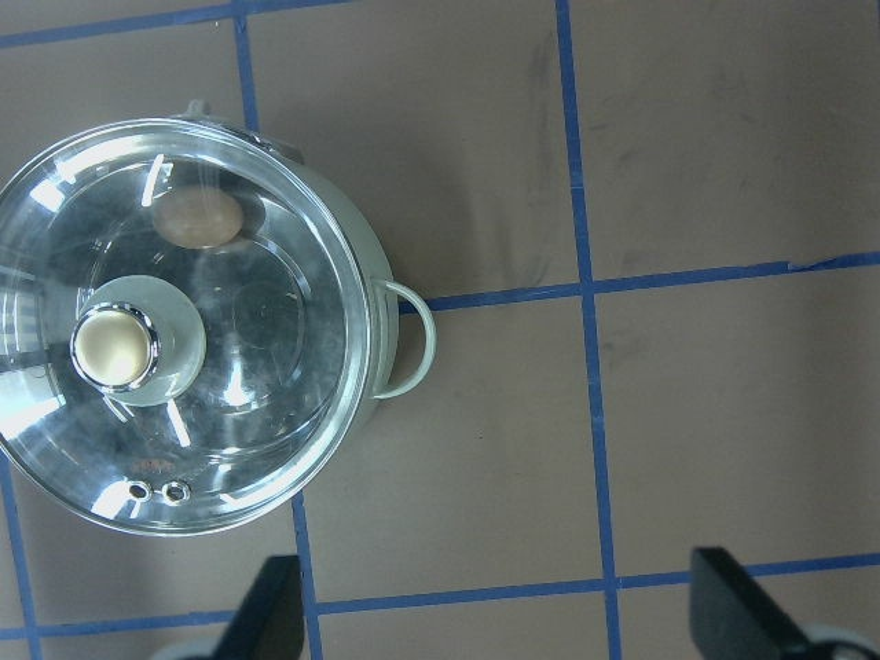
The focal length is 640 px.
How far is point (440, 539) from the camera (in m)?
0.508
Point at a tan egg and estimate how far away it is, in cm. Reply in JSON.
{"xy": [197, 216], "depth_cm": 41.7}
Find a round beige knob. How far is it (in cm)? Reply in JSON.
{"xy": [114, 351], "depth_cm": 30.5}
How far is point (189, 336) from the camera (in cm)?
33.0
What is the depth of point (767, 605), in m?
0.117
